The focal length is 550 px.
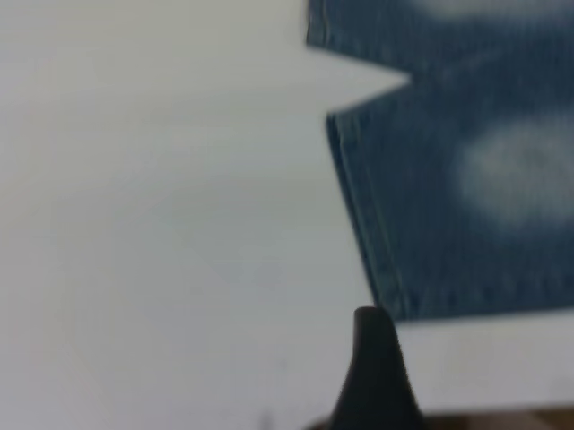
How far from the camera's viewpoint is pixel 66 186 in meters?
0.43

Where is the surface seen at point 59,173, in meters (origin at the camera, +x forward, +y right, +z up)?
(0.436, -0.183, 0.038)

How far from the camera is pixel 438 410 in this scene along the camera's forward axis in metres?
0.37

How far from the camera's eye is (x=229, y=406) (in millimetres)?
368

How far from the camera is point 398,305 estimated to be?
401 mm

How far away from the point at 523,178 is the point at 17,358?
0.39 m

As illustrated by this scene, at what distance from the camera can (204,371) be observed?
0.38m

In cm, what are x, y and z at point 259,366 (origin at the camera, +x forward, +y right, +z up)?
(38.2, -2.3, -10.1)

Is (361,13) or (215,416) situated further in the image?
(361,13)

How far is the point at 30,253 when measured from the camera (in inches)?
15.92

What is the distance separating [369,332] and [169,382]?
293 mm

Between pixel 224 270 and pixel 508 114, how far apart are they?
0.26 m

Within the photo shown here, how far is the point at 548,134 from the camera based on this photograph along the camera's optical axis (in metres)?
0.45

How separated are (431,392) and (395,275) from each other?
0.279 ft

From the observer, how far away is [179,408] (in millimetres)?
365
